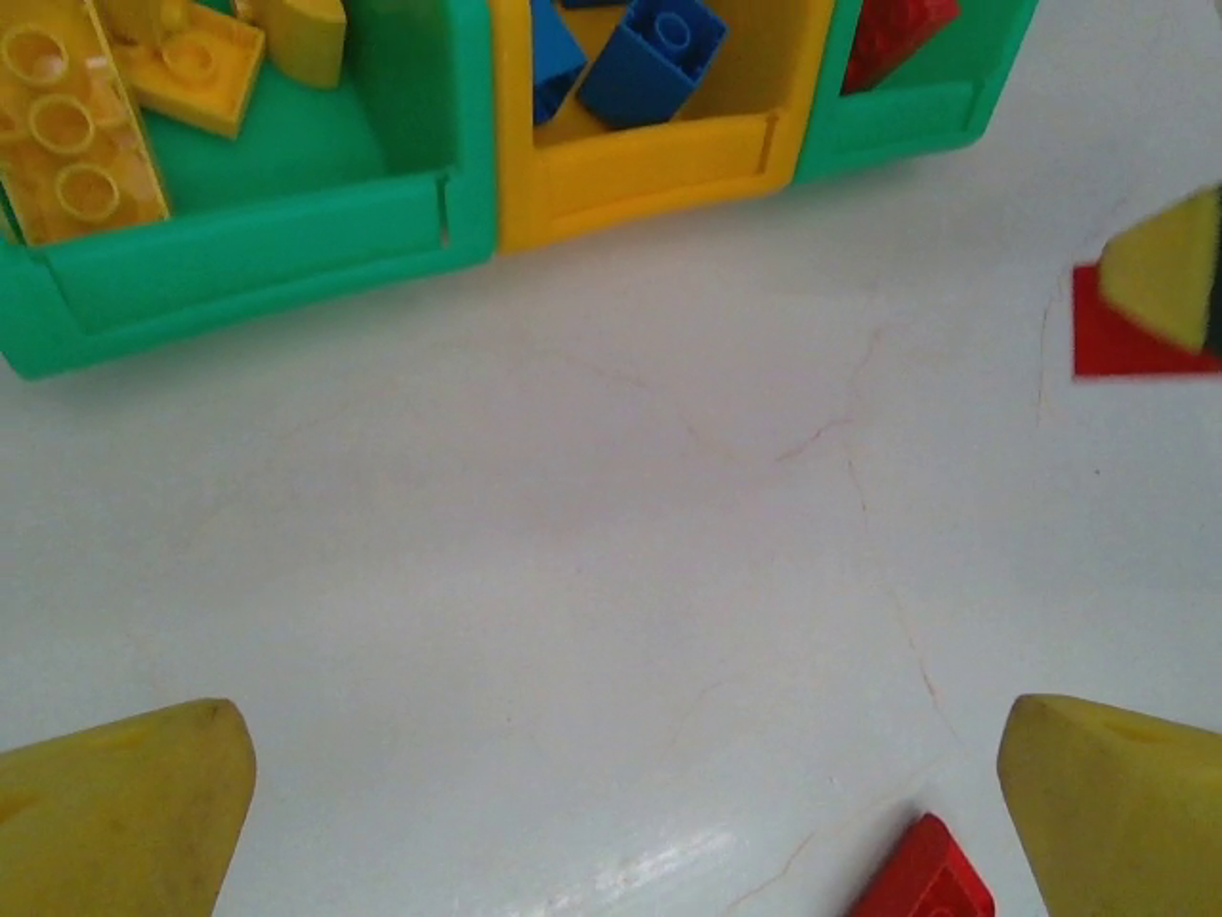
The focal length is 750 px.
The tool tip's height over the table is 14 cm.
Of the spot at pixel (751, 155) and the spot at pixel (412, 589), the spot at pixel (412, 589) is lower.
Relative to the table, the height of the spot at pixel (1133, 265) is 13 cm.
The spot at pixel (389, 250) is 4 cm above the table.
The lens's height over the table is 23 cm.
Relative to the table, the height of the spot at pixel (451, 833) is 0 cm.
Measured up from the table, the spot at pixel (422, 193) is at 4 cm.
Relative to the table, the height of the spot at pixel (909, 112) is 4 cm.
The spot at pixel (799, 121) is 5 cm above the table.
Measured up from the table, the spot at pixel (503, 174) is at 5 cm.
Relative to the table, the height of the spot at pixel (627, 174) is 4 cm.
